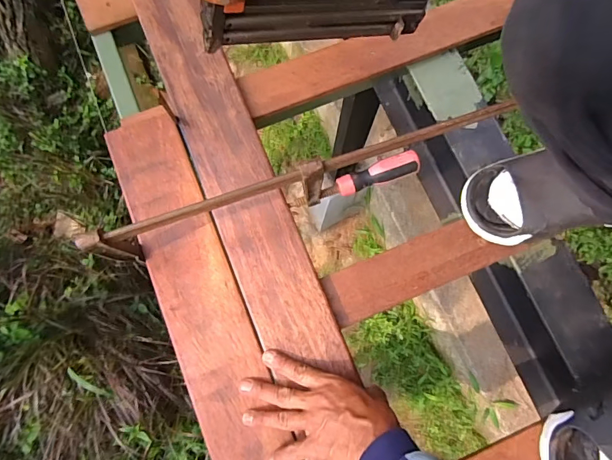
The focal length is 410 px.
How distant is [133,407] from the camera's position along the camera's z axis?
201.8cm

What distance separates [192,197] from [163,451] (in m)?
2.223

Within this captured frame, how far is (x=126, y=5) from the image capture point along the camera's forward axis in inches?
22.27

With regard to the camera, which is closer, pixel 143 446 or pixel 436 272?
pixel 436 272

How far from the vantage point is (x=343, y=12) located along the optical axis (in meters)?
0.362

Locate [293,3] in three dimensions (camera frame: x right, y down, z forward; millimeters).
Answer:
(-11, -188, 337)

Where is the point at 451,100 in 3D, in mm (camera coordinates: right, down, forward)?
(203, -180, 567)

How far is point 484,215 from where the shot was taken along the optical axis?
0.489 m

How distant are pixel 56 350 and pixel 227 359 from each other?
1.909 meters

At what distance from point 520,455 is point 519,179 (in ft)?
1.019

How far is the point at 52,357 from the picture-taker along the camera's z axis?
1.922 meters

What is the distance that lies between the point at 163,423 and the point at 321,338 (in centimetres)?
212.9

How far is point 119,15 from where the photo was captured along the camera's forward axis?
56.7 centimetres

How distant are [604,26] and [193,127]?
434 mm

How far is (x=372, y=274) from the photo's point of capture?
0.492 meters

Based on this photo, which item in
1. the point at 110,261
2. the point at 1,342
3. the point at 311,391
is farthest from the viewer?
the point at 110,261

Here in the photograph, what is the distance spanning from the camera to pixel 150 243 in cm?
47.4

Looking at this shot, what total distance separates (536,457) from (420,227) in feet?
6.911

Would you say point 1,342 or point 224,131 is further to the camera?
point 1,342

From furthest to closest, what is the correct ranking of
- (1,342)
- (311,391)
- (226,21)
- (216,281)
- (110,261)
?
(110,261), (1,342), (216,281), (311,391), (226,21)

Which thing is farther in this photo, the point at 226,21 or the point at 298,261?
the point at 298,261

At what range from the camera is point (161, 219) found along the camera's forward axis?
389mm

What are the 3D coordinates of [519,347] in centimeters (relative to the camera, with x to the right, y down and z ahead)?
(33.1, 18.2, 63.0)
